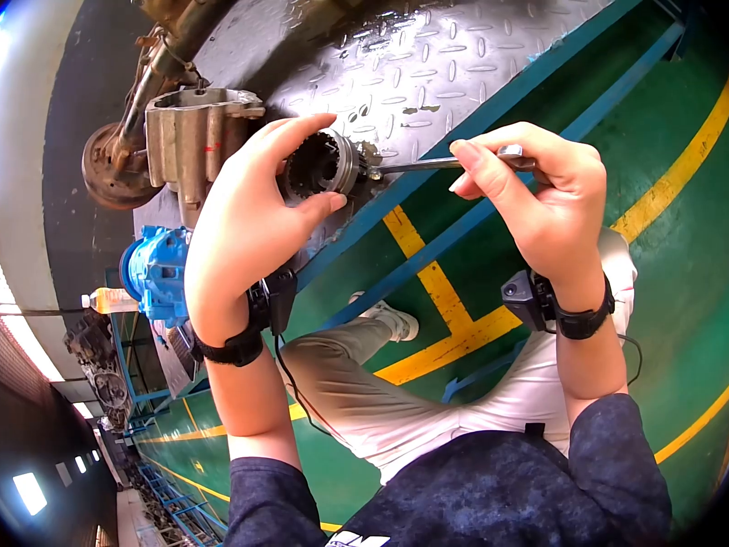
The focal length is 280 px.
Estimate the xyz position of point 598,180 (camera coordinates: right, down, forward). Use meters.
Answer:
(0.116, -0.043, 0.095)

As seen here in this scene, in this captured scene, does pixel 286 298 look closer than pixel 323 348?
Yes

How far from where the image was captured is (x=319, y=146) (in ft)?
0.82

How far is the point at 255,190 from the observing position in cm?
14.9

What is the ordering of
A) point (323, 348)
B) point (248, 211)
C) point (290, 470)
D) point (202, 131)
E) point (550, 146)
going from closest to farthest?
point (550, 146) → point (248, 211) → point (202, 131) → point (290, 470) → point (323, 348)

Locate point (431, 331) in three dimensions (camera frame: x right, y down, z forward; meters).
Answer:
(0.232, 0.204, 0.943)

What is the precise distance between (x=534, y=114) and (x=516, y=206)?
81.8 centimetres

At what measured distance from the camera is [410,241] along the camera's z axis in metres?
0.96

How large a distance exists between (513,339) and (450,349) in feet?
0.73

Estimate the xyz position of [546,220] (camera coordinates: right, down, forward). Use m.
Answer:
(0.093, -0.026, 0.119)

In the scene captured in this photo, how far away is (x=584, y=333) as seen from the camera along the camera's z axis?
0.17 meters

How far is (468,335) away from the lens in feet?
2.86

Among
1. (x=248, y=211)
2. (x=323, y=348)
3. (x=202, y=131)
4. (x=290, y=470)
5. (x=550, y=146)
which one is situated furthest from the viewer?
(x=323, y=348)

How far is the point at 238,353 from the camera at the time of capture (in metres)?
0.20

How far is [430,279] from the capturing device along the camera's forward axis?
0.93 meters

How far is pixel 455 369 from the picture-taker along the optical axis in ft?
3.04

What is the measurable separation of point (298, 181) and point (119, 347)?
2198mm

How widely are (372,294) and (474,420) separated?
0.43 meters

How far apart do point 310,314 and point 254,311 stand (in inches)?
40.09

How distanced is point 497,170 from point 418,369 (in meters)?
0.95

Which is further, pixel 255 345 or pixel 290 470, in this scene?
pixel 290 470

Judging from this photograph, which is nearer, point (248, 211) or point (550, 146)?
point (550, 146)

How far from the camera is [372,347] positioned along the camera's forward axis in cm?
74.8
